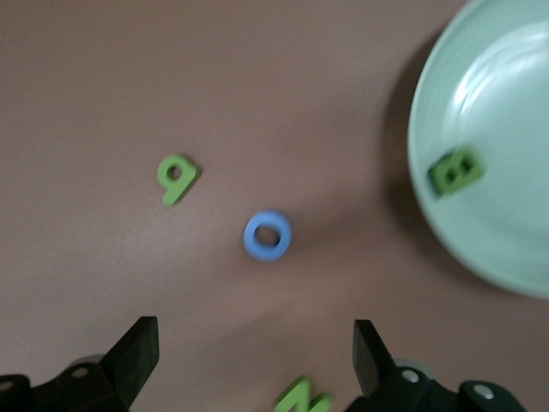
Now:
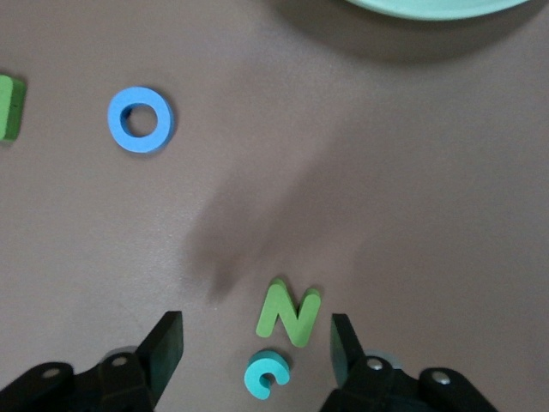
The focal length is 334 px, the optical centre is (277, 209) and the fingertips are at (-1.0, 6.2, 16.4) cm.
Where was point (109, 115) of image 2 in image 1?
[247, 226]
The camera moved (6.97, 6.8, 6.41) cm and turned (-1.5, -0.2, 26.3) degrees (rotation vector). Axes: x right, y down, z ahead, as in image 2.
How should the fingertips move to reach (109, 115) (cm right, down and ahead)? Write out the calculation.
Match in image 1: (247, 226)
Lens distortion: small
With the camera's turn undone = (247, 226) rotated by (1.5, 0.2, -26.3) degrees = (257, 229)
Disparity in x = 257 - 109 = 148 px
Pixels from centre = 257 - 277 = -20 px
Depth = (focal length · move right - pixels from centre · move ahead) / disparity = (334 · 6.97 - (-20) · 6.41) / 148 = (2327.98 - (-128.2)) / 148 = 2456.18 / 148 = 16.6 cm
Right of the camera = (x - centre x) · depth / focal length = (109 - 277) · 16.6 / 334 = -8.3 cm
Down from the camera = (y - centre y) · depth / focal length = (115 - 209) · 16.6 / 334 = -4.7 cm
Offset = (right, down, depth) - fingertips = (-8.3, -4.7, 16.6) - (-1.0, 6.2, 16.4) = (-7.3, -10.9, 0.2) cm
Would the fingertips close on that exact spot? no
